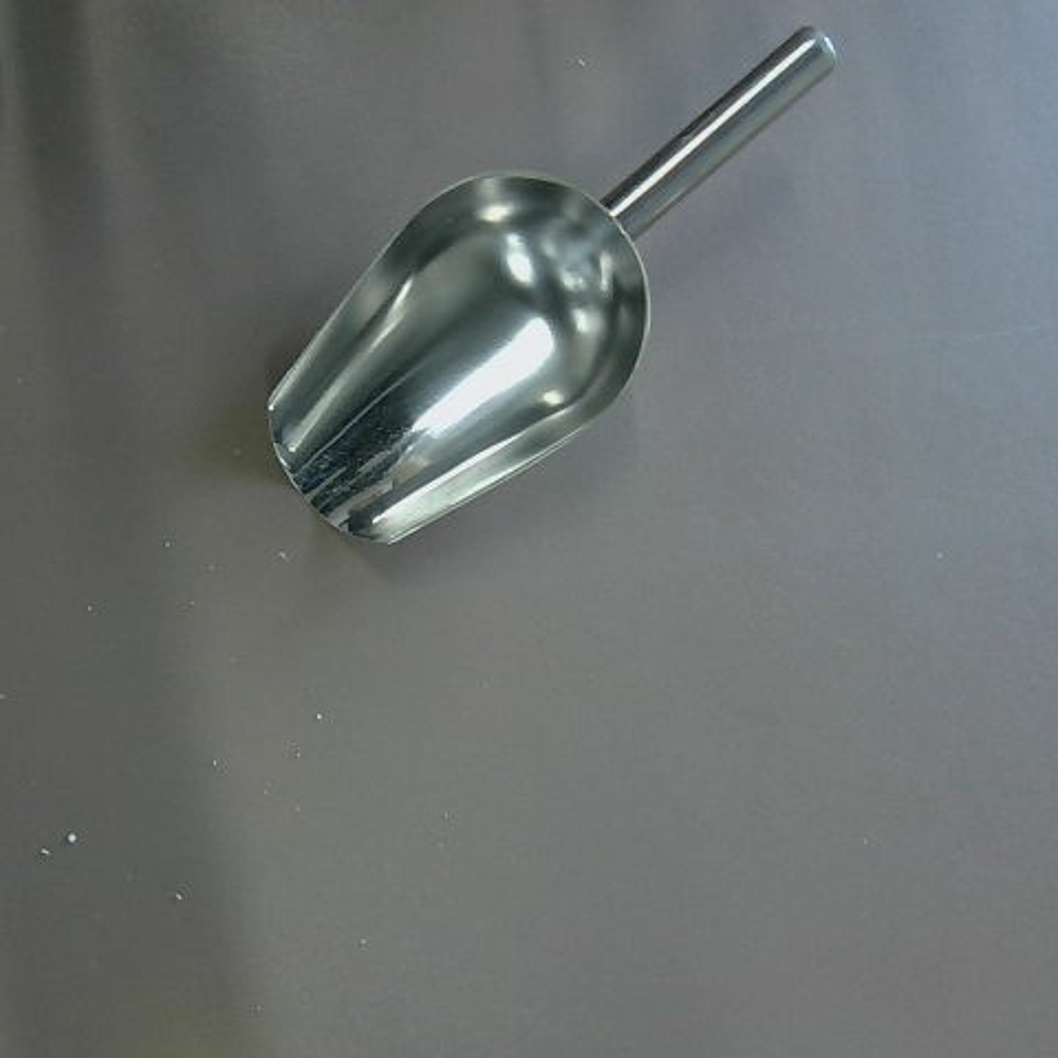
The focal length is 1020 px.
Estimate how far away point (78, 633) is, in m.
0.385
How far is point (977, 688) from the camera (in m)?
0.404
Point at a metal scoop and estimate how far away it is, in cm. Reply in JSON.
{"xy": [474, 353], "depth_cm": 36.9}
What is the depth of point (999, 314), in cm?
40.9
